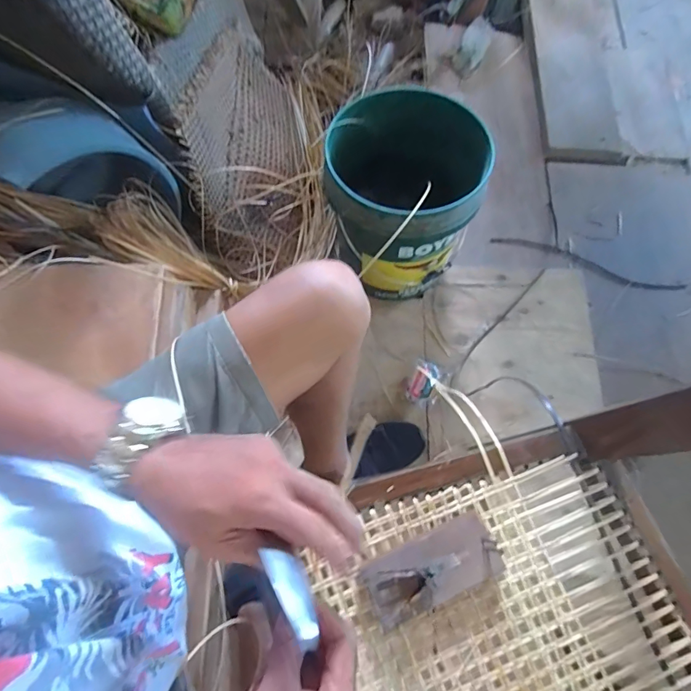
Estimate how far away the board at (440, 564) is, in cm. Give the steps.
Edges: (371, 605), (495, 541)
Actual span: about 13.3 cm
Apparent span = sqrt((495 - 371)^2 + (605 - 541)^2) = 140 px
Focal length: about 420 px
Depth = focal length * actual span / apparent span = 420 * 13.3 / 140 = 39.9 cm
